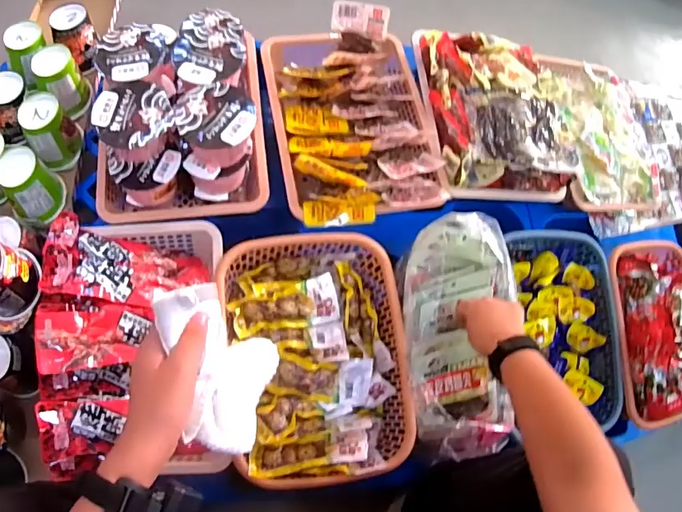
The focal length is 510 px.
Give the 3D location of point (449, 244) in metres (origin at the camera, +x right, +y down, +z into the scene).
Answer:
(0.154, -0.016, 0.706)

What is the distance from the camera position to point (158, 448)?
0.338 metres

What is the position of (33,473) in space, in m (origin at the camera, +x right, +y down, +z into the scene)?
(-0.465, 0.341, 0.626)

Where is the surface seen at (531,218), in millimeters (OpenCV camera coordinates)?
(358, -69, 905)

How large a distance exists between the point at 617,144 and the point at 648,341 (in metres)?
0.401

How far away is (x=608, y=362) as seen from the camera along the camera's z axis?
779 millimetres

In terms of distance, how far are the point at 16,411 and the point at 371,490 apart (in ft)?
1.885

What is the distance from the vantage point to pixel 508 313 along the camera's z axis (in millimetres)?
602

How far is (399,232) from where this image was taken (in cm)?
81.6

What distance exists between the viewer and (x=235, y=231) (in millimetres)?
755

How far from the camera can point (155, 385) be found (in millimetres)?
350

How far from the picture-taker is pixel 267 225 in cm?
76.2

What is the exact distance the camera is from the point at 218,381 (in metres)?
0.399

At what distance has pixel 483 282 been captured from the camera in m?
0.718
